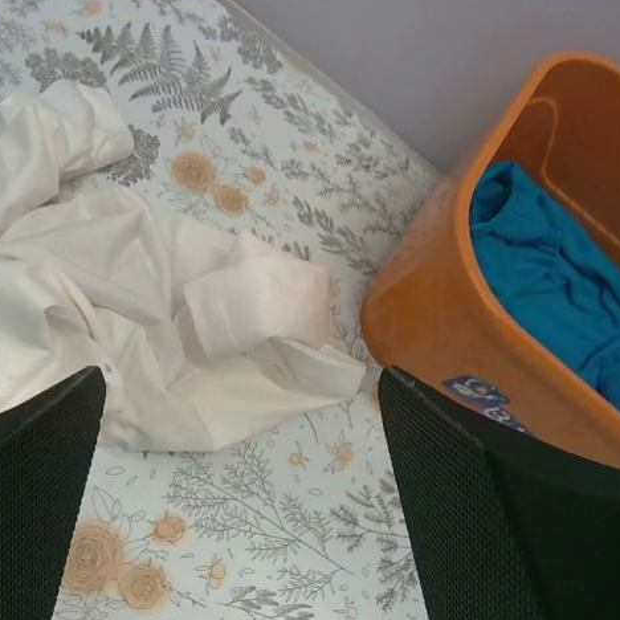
If only the right half of the picture were kept, would the part of the orange basket located at (444, 318) be cropped out?
1) no
2) yes
1) no
Cutting the print down the middle and keeping only the right piece, would you still have most of the orange basket located at (444, 318)?
1) no
2) yes
2) yes
Mirror this picture across its vertical midline: is the white t-shirt located at (126, 305) now right or left of centre?
1) left
2) right
2) right
